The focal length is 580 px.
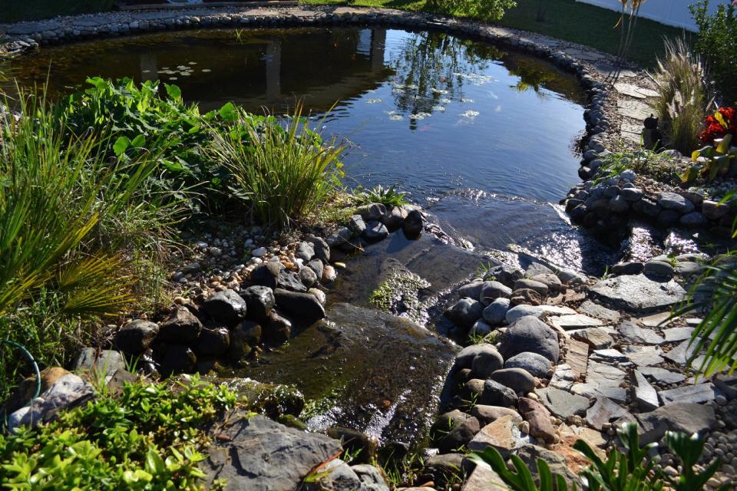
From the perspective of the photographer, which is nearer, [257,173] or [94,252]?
[94,252]

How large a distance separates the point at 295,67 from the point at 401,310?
7050 mm

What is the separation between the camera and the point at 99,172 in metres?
3.46

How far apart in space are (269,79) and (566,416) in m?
7.78

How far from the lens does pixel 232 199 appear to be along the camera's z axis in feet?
15.1

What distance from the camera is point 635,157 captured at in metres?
6.32

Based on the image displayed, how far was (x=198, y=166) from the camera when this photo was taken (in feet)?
14.6

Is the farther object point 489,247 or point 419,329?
point 489,247

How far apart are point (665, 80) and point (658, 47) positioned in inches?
222

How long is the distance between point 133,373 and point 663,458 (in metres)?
2.44

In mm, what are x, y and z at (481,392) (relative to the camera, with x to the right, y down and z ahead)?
(616, 800, 3176)

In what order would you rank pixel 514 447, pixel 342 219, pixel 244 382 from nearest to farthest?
pixel 514 447 → pixel 244 382 → pixel 342 219

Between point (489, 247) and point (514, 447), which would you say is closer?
point (514, 447)

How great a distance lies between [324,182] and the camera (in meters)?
4.74

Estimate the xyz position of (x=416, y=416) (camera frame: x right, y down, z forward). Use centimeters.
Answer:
(26, 93, 319)

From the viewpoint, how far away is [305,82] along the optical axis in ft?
30.6

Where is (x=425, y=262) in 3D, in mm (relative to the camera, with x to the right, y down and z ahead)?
(470, 142, 4801)

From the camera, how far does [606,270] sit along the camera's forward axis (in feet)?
15.3

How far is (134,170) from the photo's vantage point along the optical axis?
13.3ft

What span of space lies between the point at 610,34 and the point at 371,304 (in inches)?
485

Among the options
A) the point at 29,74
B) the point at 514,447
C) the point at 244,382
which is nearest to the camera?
the point at 514,447

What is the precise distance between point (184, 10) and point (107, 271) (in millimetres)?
11372

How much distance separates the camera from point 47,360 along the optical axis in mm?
2797
